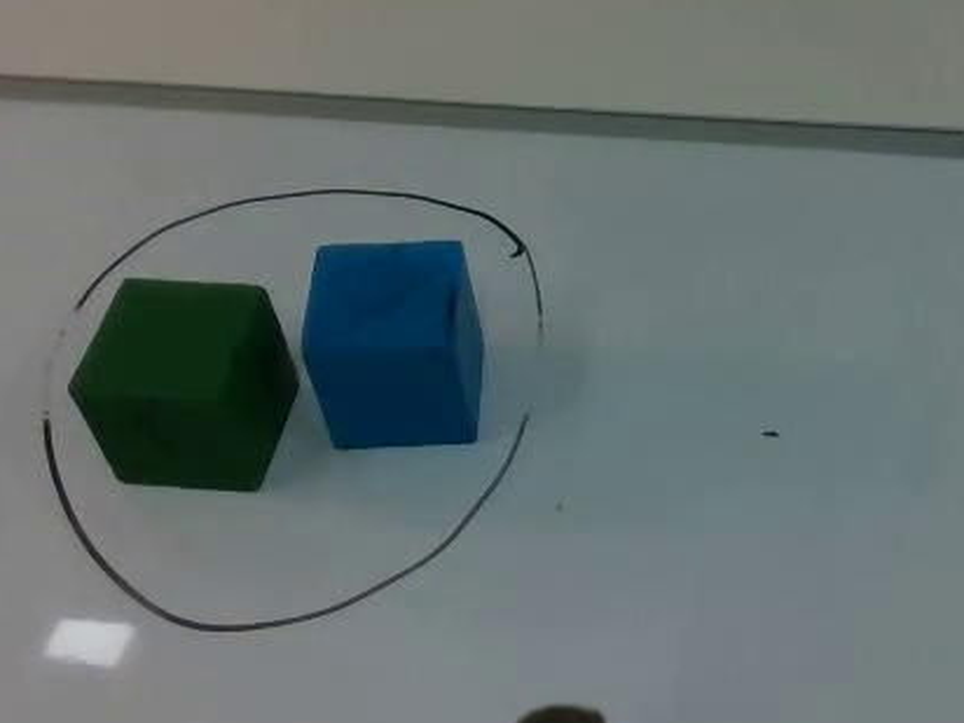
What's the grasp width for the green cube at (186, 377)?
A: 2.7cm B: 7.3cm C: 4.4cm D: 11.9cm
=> B
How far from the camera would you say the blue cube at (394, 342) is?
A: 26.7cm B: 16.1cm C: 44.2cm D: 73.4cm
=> C
